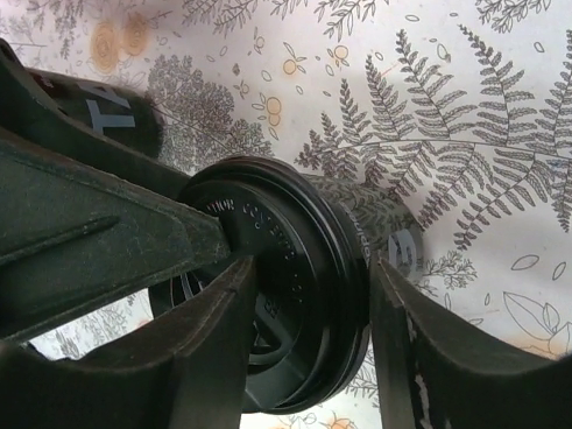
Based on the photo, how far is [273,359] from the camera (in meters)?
0.153

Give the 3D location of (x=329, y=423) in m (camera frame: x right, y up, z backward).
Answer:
(0.026, -0.125, -0.273)

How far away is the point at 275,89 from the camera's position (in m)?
0.262

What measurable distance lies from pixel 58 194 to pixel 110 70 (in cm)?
25.2

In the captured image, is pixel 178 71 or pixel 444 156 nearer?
pixel 444 156

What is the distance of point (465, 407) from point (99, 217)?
4.89 inches

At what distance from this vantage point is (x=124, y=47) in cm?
34.6

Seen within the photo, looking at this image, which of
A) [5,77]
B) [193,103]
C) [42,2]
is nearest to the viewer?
[5,77]

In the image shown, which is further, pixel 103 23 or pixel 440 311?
pixel 103 23

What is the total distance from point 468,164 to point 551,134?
36 millimetres

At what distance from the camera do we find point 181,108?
31.5 centimetres

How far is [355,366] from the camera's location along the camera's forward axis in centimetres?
15.4

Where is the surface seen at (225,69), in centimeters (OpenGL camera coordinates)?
(-3.7, 9.0, -28.4)

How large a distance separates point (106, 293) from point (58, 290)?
15 mm

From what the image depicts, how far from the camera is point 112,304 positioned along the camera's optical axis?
0.409 metres

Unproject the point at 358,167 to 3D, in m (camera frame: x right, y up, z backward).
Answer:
(0.038, 0.024, -0.235)

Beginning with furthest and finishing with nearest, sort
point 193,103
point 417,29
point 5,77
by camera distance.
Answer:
point 193,103 → point 417,29 → point 5,77

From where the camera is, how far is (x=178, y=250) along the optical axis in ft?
0.495

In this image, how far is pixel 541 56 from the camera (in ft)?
0.572

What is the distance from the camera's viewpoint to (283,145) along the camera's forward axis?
263 millimetres

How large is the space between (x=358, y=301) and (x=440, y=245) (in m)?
0.084

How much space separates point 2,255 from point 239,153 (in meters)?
0.165
